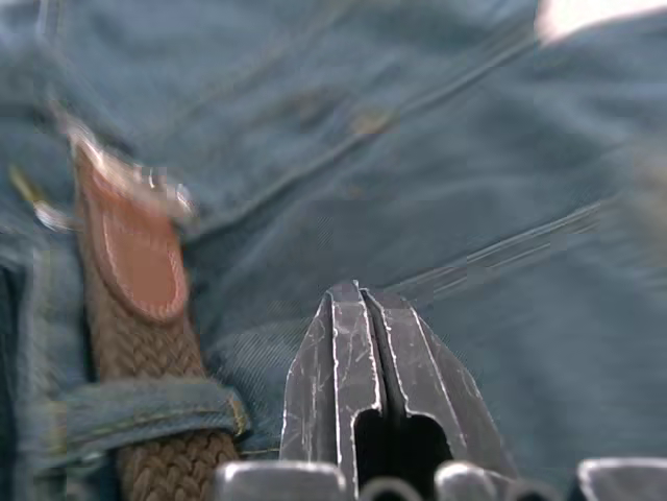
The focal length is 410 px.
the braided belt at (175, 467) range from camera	4 in
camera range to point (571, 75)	9 in
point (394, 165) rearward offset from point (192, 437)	3 in
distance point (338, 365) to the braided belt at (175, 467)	2 in
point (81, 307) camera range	5 in
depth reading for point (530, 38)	9 in
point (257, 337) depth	6 in
